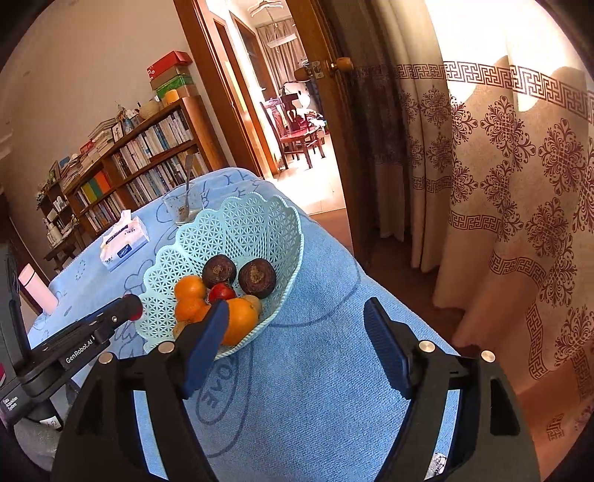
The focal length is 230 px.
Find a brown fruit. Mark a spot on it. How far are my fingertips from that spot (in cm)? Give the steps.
Where the fingertips would meet: at (296, 305), depth ≈ 12.9 cm
Brown fruit: at (256, 275), depth ≈ 22.3 cm
Ahead = object depth − fingertip depth = 22.3 − 12.9 = 9.4 cm
Right of the fingertips ≈ -3.8 cm
Down from the fingertips ≈ -0.4 cm
Total distance = √(ahead² + right² + down²) = √(9.4² + (-3.8)² + (-0.4)²) = 10.1 cm
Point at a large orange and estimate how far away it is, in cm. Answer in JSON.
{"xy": [190, 287], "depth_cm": 23.7}
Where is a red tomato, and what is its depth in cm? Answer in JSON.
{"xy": [221, 290], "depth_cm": 22.0}
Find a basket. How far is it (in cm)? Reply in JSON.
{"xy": [248, 228], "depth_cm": 28.8}
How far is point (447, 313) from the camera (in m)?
0.733
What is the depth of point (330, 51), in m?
0.567
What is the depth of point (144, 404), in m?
0.159
